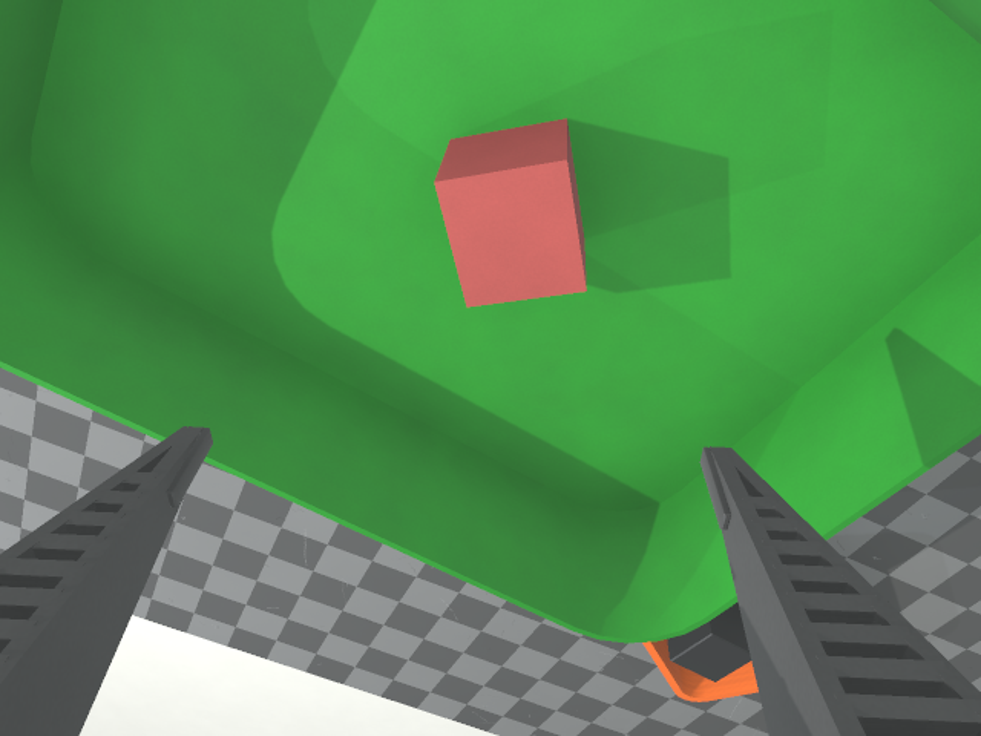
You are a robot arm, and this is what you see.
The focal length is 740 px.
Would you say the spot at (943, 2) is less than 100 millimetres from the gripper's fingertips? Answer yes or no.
no

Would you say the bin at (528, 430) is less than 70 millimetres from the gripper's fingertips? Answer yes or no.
no

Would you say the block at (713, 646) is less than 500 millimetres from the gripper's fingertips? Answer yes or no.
yes

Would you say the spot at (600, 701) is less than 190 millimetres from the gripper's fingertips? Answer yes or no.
no

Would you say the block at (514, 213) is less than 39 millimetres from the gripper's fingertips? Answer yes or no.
no

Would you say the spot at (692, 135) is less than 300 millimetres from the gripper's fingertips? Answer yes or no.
yes

